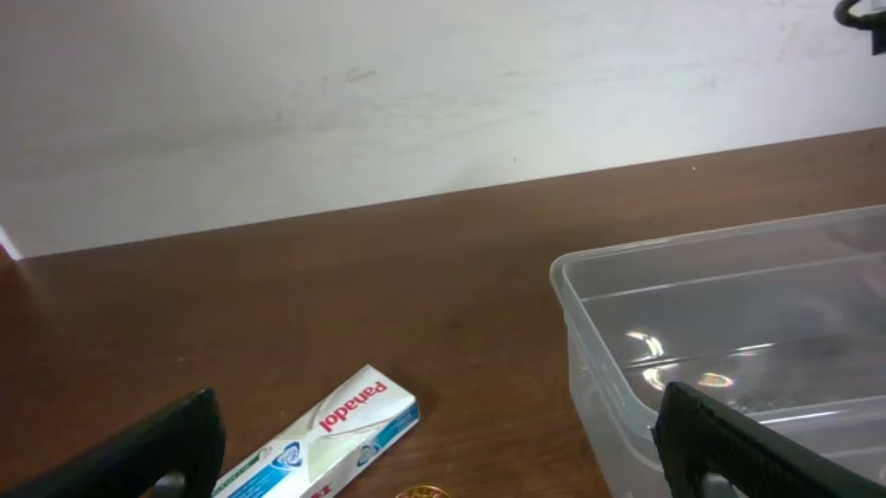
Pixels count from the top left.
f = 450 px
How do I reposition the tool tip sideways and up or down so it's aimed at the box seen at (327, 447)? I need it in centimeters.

6.7 cm to the left, 14.1 cm down

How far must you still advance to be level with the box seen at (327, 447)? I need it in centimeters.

about 10.9 cm

